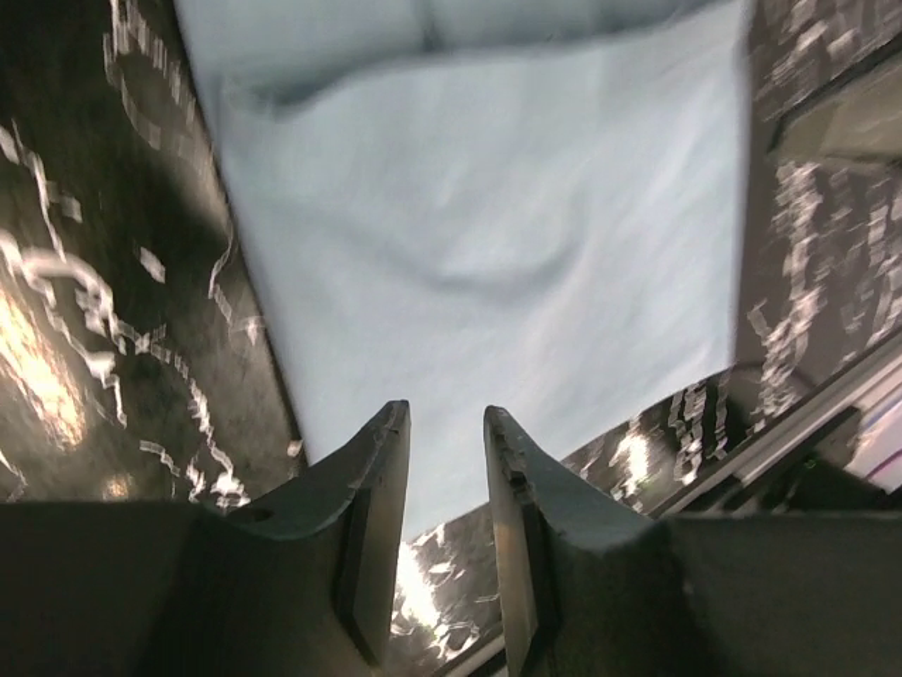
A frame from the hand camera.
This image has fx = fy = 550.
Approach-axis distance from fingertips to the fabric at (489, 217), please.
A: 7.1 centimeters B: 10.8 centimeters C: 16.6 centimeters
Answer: B
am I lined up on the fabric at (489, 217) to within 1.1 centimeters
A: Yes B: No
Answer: B
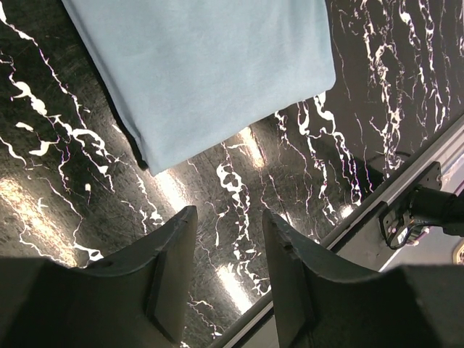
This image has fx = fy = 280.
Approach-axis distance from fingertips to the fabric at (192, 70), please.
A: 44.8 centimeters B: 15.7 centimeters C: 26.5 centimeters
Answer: B
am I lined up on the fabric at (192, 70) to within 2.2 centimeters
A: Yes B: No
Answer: B
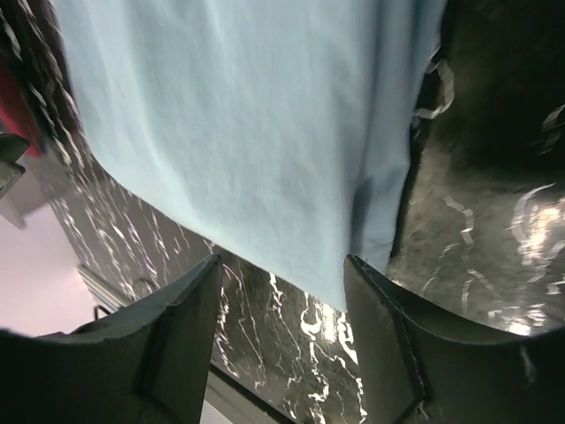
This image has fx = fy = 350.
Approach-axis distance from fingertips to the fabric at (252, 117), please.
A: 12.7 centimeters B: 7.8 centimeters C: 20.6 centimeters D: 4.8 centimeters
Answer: B
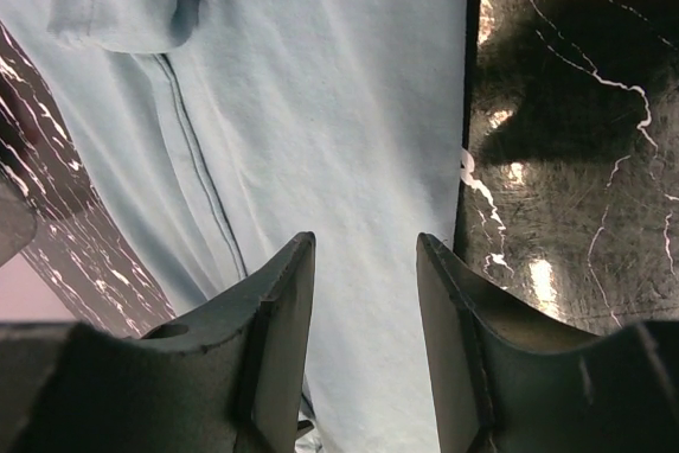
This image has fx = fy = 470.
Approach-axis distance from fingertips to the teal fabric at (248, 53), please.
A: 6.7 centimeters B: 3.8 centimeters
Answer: A
